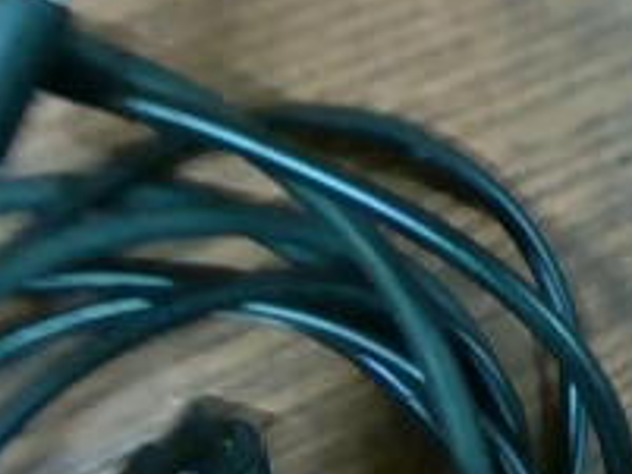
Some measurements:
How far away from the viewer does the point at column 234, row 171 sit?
12.5 cm
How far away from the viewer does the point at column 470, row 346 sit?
11.8 cm
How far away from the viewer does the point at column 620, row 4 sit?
12.9 cm
